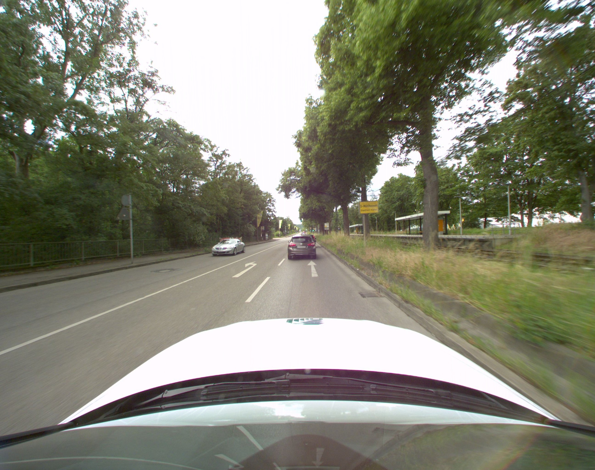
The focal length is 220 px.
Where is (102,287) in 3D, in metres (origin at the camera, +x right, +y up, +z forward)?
(-6.14, -1.65, 6.85)

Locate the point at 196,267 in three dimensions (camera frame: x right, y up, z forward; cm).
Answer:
(-515, -166, 1094)

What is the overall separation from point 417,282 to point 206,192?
21965mm

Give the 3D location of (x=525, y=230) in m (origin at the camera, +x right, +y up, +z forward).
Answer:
(17.55, 0.21, 17.47)

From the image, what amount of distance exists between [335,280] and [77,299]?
6.95 meters

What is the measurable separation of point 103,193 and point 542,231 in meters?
27.6

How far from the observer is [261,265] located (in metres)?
11.2

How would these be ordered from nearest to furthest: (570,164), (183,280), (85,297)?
(85,297)
(183,280)
(570,164)

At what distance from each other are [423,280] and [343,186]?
15.8 m

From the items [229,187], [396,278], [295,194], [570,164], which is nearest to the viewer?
[396,278]

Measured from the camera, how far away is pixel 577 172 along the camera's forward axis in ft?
45.6

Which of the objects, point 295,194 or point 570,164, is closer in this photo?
point 570,164

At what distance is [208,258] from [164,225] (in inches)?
313

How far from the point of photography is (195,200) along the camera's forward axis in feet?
66.7

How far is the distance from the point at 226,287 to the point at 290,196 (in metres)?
19.8

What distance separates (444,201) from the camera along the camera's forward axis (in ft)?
102

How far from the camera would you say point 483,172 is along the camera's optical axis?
24.7 meters

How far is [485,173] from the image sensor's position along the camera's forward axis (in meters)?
25.2

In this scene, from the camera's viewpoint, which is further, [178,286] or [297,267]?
[297,267]

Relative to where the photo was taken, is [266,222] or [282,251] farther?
[266,222]

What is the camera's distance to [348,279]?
7.32 metres

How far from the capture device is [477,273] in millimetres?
3495

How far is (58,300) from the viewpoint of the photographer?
552 centimetres
